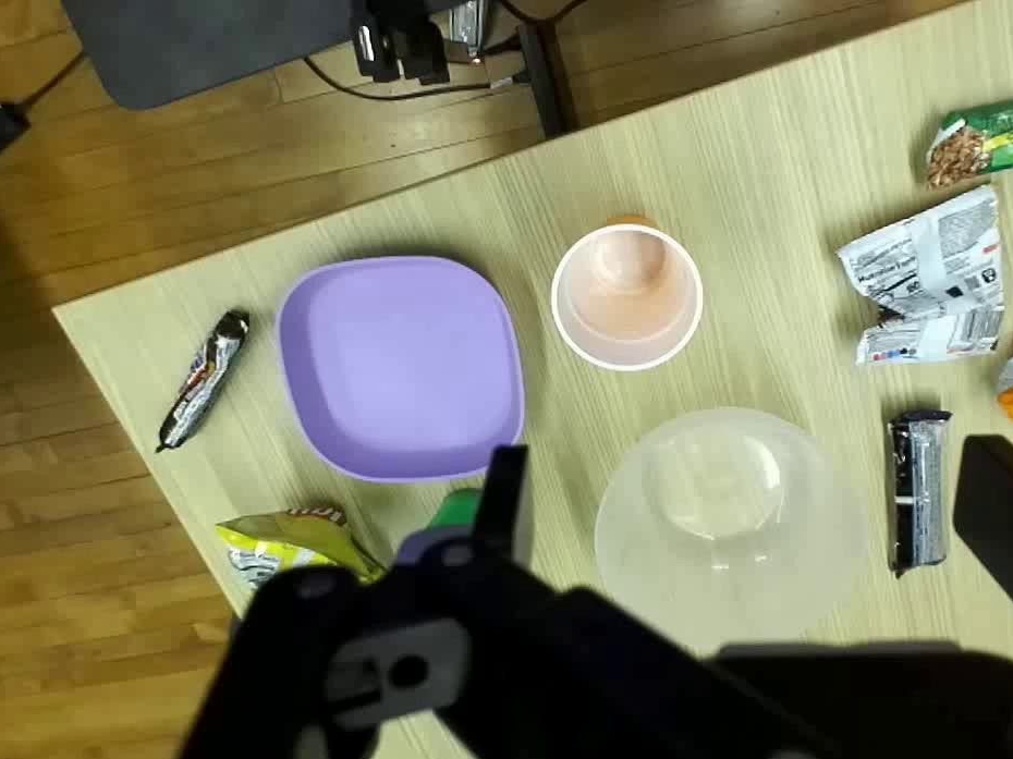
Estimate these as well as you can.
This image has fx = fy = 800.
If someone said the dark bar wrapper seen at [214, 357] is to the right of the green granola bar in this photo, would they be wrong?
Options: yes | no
yes
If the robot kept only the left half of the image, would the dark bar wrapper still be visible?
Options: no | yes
yes
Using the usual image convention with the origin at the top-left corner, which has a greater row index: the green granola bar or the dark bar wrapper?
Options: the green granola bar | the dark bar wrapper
the dark bar wrapper
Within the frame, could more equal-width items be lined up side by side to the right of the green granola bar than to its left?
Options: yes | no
no
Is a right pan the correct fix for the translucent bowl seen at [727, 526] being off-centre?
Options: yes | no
yes
